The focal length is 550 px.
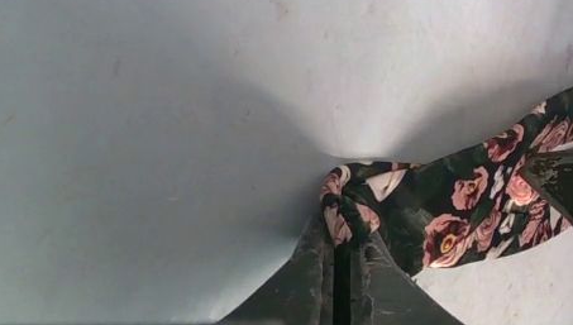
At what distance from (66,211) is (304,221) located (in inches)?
2.46

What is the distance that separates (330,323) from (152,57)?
0.202 ft

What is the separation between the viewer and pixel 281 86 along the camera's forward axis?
0.428 ft

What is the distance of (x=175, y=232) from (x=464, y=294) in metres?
0.153

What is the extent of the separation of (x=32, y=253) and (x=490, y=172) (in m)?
0.153

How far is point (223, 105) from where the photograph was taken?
12.1 centimetres

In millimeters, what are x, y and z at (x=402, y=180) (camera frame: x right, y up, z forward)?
(36, -5, 166)

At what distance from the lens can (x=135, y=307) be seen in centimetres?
12.1

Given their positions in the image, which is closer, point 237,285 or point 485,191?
point 237,285

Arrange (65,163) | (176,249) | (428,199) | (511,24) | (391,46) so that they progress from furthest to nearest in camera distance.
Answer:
(511,24), (428,199), (391,46), (176,249), (65,163)

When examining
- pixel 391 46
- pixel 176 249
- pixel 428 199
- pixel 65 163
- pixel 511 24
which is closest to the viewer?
pixel 65 163

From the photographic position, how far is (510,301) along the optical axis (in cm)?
26.5

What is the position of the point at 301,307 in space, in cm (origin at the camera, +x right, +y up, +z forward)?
(0.3, -2.3, 8.5)

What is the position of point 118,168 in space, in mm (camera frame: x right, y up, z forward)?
(-32, -1, 110)

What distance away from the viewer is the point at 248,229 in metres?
0.136

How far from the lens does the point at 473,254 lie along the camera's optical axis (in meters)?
0.207

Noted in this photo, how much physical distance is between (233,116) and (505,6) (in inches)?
4.68

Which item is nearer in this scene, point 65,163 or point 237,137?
point 65,163

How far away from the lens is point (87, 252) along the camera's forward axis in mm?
111

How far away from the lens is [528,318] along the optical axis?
0.289 m

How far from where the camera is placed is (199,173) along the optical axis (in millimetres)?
122

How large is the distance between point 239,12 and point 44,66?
4.0 cm

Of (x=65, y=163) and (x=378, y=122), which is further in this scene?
(x=378, y=122)
